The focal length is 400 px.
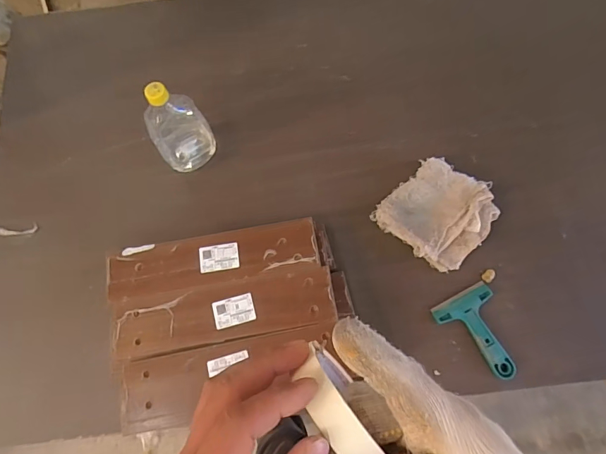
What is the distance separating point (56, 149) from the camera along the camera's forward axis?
739 millimetres

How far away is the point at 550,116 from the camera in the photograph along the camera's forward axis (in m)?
0.97

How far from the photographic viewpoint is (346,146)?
0.74 m

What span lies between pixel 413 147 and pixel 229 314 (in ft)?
1.44

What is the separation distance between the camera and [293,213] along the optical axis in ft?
2.46

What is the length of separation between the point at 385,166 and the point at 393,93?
182 millimetres

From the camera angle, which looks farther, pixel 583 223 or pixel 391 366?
pixel 583 223

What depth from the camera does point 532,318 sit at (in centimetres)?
64.7

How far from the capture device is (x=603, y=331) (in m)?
0.64

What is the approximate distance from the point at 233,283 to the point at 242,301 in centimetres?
3.1

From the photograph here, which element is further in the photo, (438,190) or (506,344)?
(438,190)

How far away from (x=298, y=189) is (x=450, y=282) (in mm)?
311

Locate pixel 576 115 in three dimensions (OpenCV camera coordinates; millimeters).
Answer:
(630, -256, 925)

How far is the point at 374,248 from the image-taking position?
2.260 ft

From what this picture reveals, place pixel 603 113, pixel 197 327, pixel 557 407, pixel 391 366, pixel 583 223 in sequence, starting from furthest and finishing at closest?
pixel 557 407 > pixel 603 113 > pixel 583 223 > pixel 197 327 > pixel 391 366

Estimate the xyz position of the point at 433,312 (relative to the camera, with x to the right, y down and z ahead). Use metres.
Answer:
(0.212, 0.139, 0.652)

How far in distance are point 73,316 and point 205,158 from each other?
1.175 feet

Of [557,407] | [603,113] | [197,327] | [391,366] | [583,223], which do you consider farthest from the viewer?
[557,407]

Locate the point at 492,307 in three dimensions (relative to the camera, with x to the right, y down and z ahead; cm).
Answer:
(30.5, 12.9, 64.7)

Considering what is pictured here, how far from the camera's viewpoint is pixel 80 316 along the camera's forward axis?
2.269 feet

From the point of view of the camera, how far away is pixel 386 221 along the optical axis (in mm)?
677

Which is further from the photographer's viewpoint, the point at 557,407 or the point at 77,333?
the point at 557,407

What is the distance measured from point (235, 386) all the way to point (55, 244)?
645 mm
